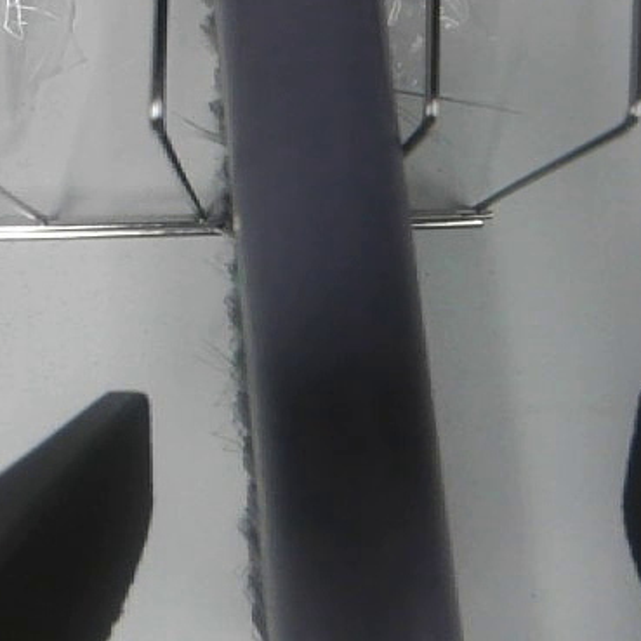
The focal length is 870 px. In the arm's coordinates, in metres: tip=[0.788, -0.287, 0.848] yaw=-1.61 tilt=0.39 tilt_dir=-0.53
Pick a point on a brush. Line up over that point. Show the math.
Brush: pixel (329, 362)
Where the gripper would land: (368, 422)
Gap right in the image ≈ -0.006 m
Gap up in the image ≈ 0.009 m
Image right, in the arm's axes = (cos(yaw), sin(yaw)) = (cos(-1.61), sin(-1.61)) = (-0.039, -0.999)
Image up, in the arm's axes = (-sin(yaw), cos(yaw)) = (0.999, -0.039)
Move = gap right × image right + gap up × image up = -0.006 × (-0.039, -0.999) + 0.009 × (0.999, -0.039) = (0.009, 0.006) m
Goal = tip + move = (0.788, -0.287) + (0.009, 0.006) = (0.797, -0.281) m
Distance to move = √(0.009² + 0.006²) = 0.011 m
Lined up before the move (within 0.02 m)? 0.011 < 0.02, so yes
